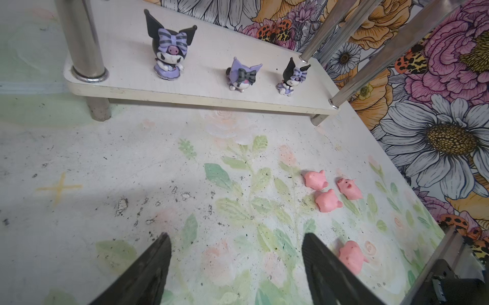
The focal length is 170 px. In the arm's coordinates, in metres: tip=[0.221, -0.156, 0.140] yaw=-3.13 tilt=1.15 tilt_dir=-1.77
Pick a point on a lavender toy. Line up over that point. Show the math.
Lavender toy: at (294, 75)
Spot straight below the gripper: (187, 265)
Offset right in the picture ~ 0.121 m
Offset up in the picture ~ 0.258 m
Picture right, in the arm's axes = (cos(yaw), sin(yaw)) = (cos(-3.13), sin(-3.13)) = (-1.000, -0.012)
Picture up, in the arm's axes = (-sin(yaw), cos(yaw)) = (0.012, -1.000)
Move = offset right * picture right + offset up * picture up = 0.121 * (-1.000, -0.012) + 0.258 * (0.012, -1.000) = (-0.118, -0.259) m
Target = tip + move = (0.221, -0.156) + (-0.118, -0.259) = (0.103, -0.415) m
Distance to move = sqrt((-0.118)**2 + (-0.259)**2) = 0.285 m
Already lined up (within 0.02 m)? 0.285 >= 0.02, so no
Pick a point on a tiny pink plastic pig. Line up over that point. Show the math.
Tiny pink plastic pig: at (352, 257)
Spot straight below the gripper: (187, 265)
Offset right in the picture ~ 0.240 m
Offset up in the picture ~ 0.011 m
Picture right, in the arm's axes = (cos(yaw), sin(yaw)) = (cos(-3.13), sin(-3.13)) = (-1.000, -0.012)
Picture up, in the arm's axes = (-sin(yaw), cos(yaw)) = (0.012, -1.000)
Move = offset right * picture right + offset up * picture up = 0.240 * (-1.000, -0.012) + 0.011 * (0.012, -1.000) = (-0.240, -0.014) m
Target = tip + move = (0.221, -0.156) + (-0.240, -0.014) = (-0.019, -0.170) m
Distance to move = sqrt((-0.240)**2 + (-0.014)**2) = 0.240 m
Already lined up (within 0.02 m)? 0.240 >= 0.02, so no
